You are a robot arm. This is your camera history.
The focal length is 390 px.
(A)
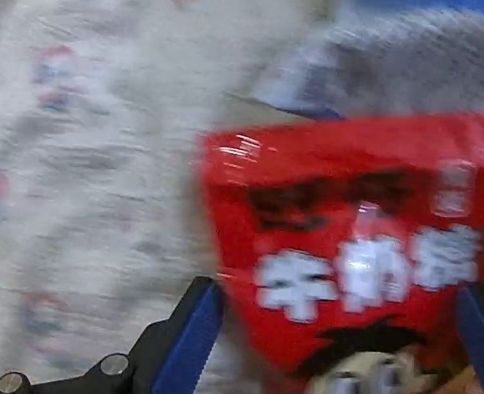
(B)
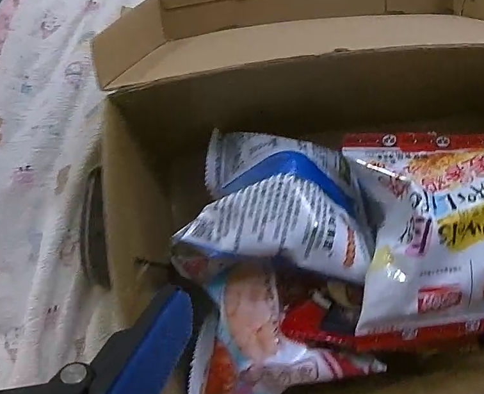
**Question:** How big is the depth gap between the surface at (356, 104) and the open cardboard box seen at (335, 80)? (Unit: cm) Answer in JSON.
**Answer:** {"value_cm": 3.2}

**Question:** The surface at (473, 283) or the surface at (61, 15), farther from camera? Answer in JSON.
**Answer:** {"value": "surface at (61, 15)"}

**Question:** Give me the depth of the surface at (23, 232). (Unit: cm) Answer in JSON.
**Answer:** {"value_cm": 30.5}

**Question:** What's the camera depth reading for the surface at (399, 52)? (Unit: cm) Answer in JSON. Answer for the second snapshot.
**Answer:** {"value_cm": 18.0}

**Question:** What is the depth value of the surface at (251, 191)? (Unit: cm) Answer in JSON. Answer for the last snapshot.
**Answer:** {"value_cm": 19.2}

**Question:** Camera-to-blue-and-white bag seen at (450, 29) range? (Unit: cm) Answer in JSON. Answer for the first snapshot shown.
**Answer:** {"value_cm": 7.6}

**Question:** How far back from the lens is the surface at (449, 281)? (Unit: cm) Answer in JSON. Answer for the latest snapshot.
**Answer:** {"value_cm": 15.7}

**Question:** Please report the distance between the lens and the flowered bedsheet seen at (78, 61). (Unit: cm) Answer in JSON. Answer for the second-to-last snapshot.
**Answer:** {"value_cm": 13.5}

